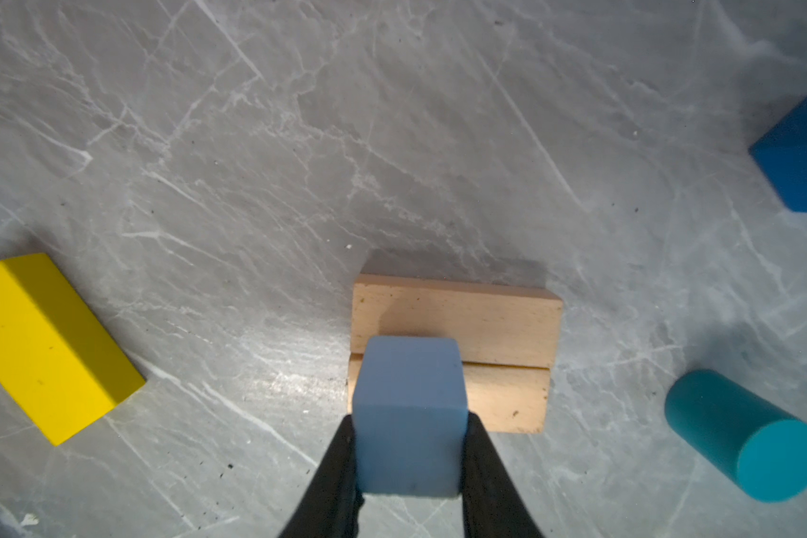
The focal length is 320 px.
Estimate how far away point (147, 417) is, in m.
0.133
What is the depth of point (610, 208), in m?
0.124
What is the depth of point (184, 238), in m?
0.122
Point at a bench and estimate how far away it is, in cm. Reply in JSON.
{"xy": [469, 319], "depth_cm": 11.4}
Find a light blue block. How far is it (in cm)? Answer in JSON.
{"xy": [410, 386], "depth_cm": 8.5}
